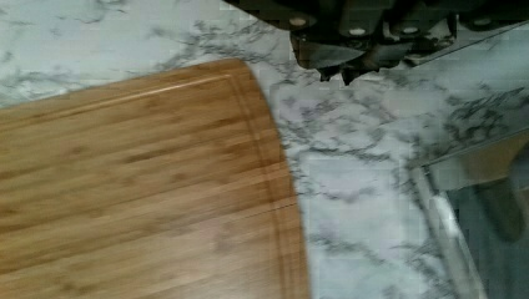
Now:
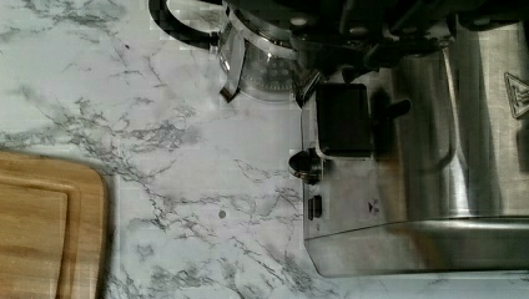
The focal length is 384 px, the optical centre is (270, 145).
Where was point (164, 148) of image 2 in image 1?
[268, 33]
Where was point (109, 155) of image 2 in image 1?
[234, 51]
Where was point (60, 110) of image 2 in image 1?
[187, 34]
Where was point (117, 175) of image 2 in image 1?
[247, 61]
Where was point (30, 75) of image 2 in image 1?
[154, 20]
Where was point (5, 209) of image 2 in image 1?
[195, 103]
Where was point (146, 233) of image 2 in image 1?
[284, 90]
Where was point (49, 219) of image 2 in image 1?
[226, 99]
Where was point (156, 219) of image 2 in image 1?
[286, 80]
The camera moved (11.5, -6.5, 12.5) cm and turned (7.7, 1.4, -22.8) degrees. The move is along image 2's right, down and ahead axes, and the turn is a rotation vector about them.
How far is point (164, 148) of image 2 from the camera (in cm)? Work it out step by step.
Match in image 1: (268, 33)
Lens distortion: small
Without the rotation = (268, 33) rotated by (-7.7, -1.4, 22.8) degrees = (291, 92)
Shift in x = 291 - 164 = 127 px
Pixels from centre = 291 - 270 = 21 px
Depth = (focal length * move right - pixels from centre * move ahead) / shift = (384 * 11.5 - 21 * 12.5) / 127 = (4416 - 262.5) / 127 = 4153.5 / 127 = 32.7 cm
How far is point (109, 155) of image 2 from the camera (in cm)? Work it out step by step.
Match in image 1: (234, 51)
Lens distortion: small
Without the rotation = (234, 51) rotated by (-7.7, -1.4, 22.8) degrees = (254, 95)
Shift in x = 254 - 109 = 145 px
Pixels from centre = 254 - 270 = -16 px
Depth = (focal length * move right - pixels from centre * move ahead) / shift = (384 * 11.5 - (-16) * 12.5) / 145 = (4416 - (-200)) / 145 = 4616 / 145 = 31.8 cm
